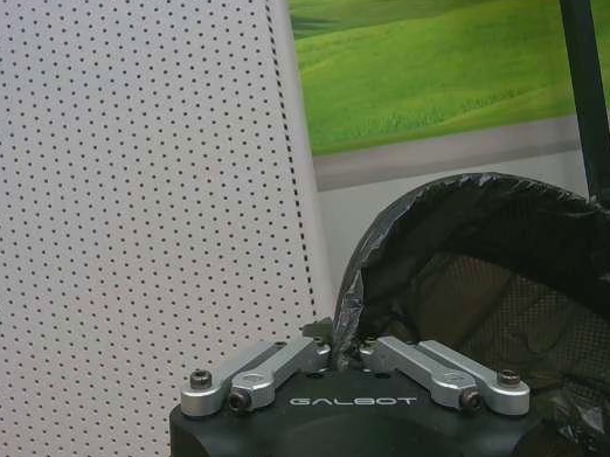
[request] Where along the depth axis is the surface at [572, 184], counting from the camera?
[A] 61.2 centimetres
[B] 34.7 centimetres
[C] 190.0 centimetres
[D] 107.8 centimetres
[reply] D
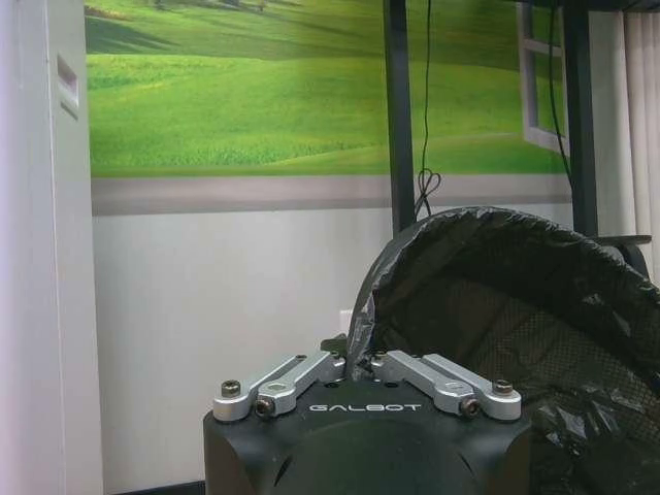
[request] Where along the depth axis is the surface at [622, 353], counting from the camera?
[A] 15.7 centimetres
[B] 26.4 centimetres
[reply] B
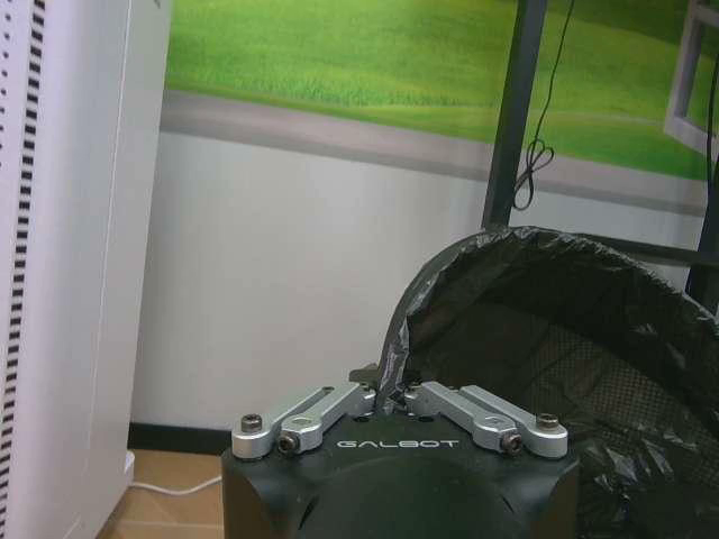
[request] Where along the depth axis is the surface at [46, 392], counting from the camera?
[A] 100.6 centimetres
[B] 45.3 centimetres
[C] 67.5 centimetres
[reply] B
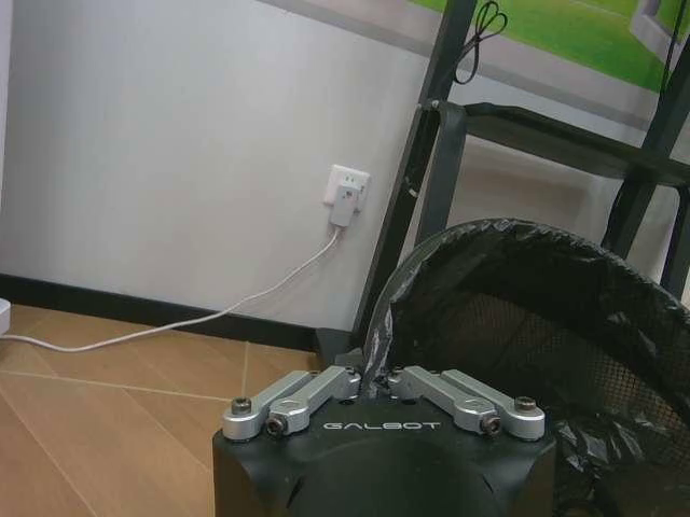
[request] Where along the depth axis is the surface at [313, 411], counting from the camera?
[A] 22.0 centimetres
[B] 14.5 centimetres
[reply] B
